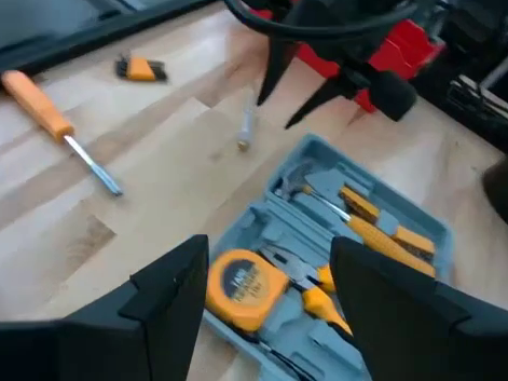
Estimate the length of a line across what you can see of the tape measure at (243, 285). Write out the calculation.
Real size ~ 6.0 cm
Endpoints: (221, 317), (262, 258)
Size in pixels = sqrt((262 - 221)**2 + (317 - 258)**2) = 72 px
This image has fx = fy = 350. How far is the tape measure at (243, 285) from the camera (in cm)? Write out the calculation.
Distance = focal length * real size / size in pixels = 350 * 6.0 / 72 = 29.2 cm
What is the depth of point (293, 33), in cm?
24.3
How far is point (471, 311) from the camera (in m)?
0.061
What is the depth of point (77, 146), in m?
0.324
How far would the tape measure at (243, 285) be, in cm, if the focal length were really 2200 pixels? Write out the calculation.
Distance = focal length * real size / size in pixels = 2200 * 6.0 / 72 = 183.3 cm
